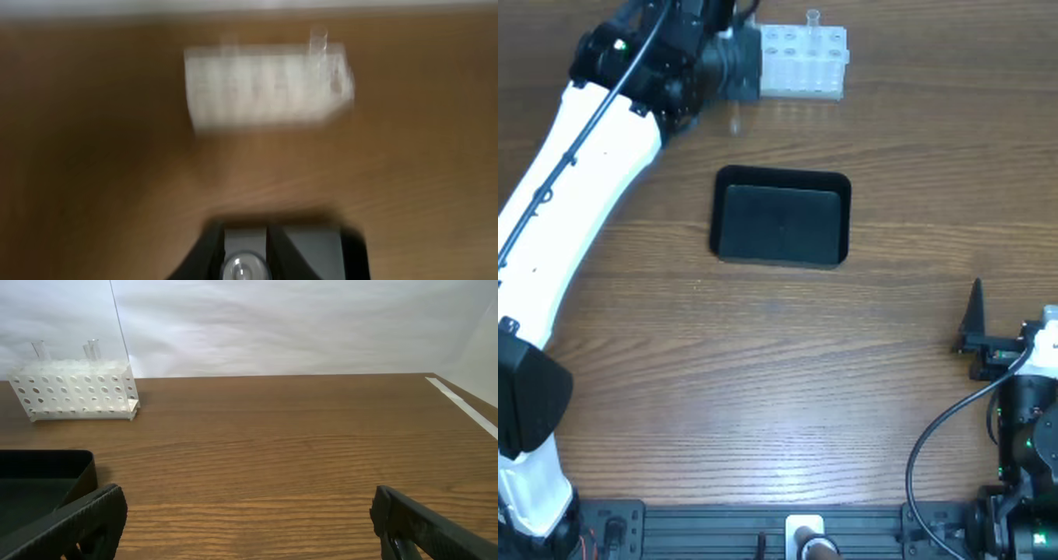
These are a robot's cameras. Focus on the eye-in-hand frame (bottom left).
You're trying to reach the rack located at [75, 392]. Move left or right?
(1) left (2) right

(1)

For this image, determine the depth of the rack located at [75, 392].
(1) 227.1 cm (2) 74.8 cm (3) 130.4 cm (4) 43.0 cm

(4)

